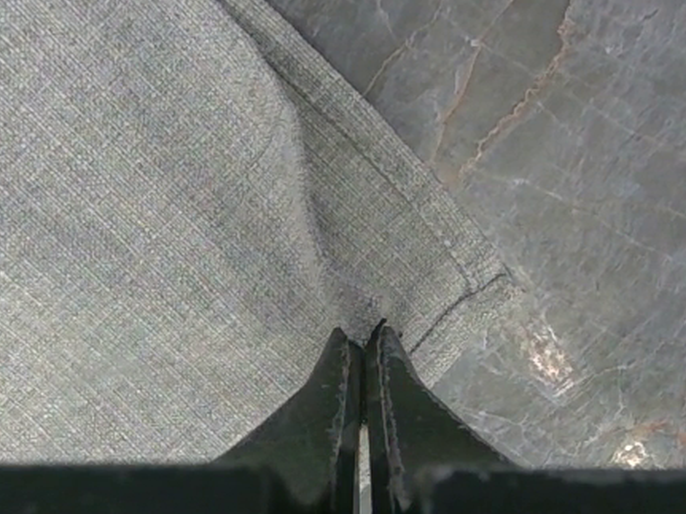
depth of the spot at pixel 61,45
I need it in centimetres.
15.4 centimetres
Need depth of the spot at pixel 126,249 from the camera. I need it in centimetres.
16.6 centimetres
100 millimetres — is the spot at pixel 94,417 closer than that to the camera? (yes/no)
No
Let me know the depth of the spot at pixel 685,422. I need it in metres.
0.184 metres
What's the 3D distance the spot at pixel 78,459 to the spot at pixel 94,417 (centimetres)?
1.3 centimetres
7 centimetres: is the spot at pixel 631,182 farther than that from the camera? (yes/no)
Yes
